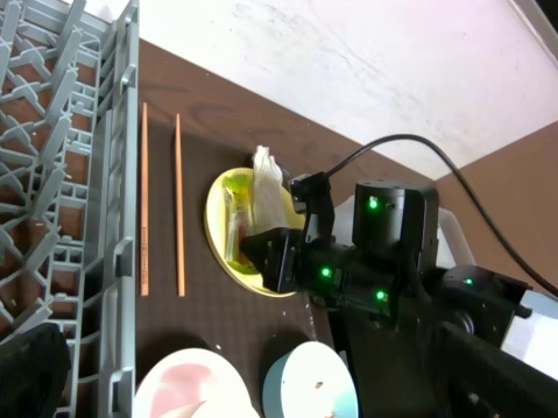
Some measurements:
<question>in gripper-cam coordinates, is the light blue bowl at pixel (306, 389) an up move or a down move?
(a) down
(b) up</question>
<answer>a</answer>
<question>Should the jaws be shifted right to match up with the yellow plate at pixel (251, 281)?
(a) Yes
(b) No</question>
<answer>a</answer>
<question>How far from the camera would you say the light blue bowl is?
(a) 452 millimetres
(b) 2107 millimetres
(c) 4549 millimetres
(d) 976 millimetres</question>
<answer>a</answer>
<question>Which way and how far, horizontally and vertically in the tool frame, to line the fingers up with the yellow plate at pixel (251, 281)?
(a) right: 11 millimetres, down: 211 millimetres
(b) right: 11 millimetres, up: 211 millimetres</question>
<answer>a</answer>
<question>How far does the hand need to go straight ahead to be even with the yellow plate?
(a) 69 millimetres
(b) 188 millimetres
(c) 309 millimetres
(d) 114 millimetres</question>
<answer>c</answer>
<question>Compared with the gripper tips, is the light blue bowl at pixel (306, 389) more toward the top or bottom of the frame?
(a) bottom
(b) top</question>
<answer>a</answer>
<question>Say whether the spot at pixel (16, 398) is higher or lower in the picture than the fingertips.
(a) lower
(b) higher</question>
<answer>a</answer>
